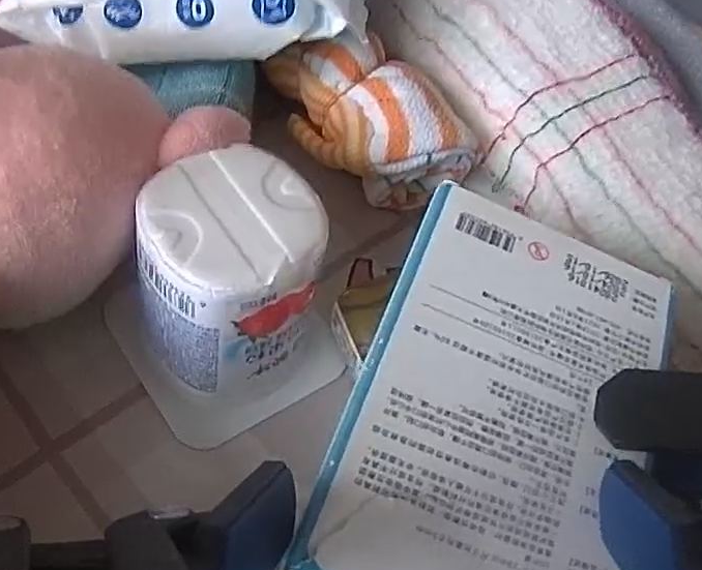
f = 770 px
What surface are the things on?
A pale surface with brownish crossing lines

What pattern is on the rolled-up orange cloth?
It has orange and white stripes.

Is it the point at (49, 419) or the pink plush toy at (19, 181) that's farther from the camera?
The point at (49, 419) is further away.

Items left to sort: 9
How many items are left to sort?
9 items

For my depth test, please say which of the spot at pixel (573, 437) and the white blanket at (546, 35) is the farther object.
The farther one is the white blanket at (546, 35).

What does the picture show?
A gripper's dark fingers reach toward a cluttered surface with a white and blue box, an upside-down white cup, a fuzzy pink object and some cloths.

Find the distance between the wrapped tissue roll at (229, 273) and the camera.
The camera is 18.1 centimetres from the wrapped tissue roll at (229, 273).

